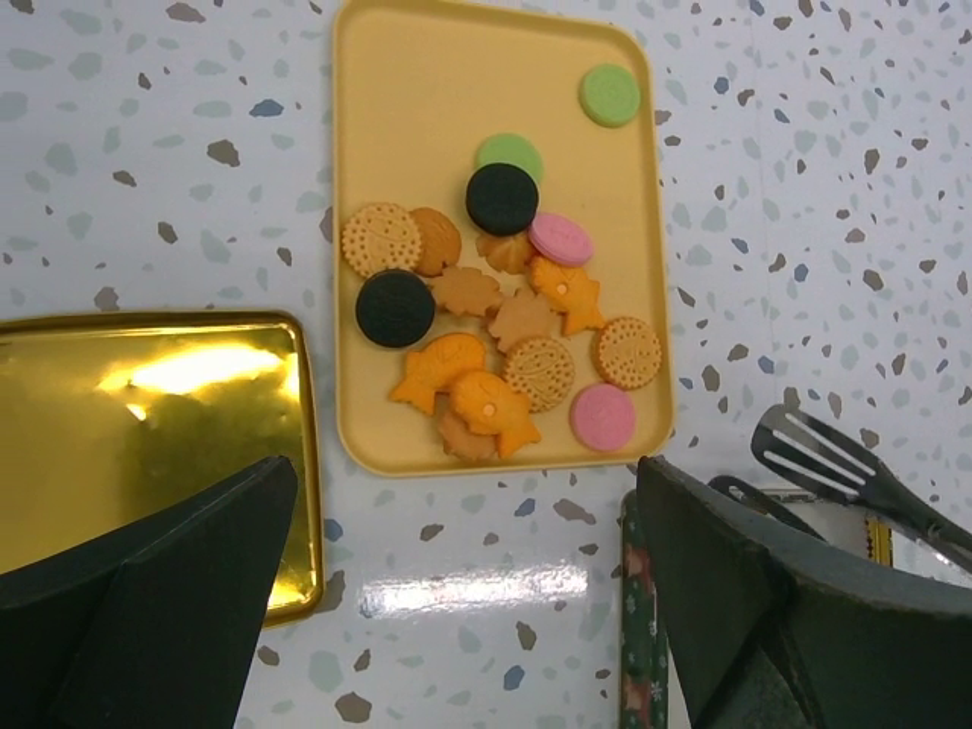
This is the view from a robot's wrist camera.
### What is the current distance between the fingertips and the black cookie located at <501, 193>? (in inches)
Something like 10.1 inches.

### Are my fingertips within 9 inches of the yellow tray located at <433, 75>? (Y/N)
N

### Project the fingertip-to-orange fish-shaped cookie located at <453, 356> vector onto the approach axis: how long is it? (in inches)
6.3 inches.

### Which way is the orange fish-shaped cookie located at <453, 356> from the gripper, left or right?
My answer: left.

